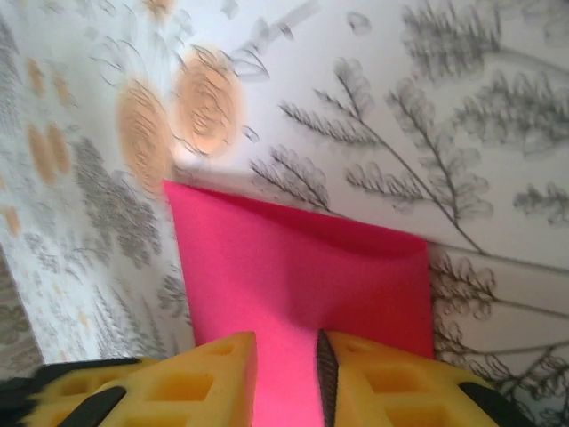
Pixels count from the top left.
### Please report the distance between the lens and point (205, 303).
Roughly 0.129 m

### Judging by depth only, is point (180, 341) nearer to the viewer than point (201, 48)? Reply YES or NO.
NO

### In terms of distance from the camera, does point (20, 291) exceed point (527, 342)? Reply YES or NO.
YES

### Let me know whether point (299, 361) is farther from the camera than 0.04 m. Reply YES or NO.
YES

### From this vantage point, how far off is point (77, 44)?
Roughly 0.143 m

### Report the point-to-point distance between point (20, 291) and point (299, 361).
Roughly 0.538 m

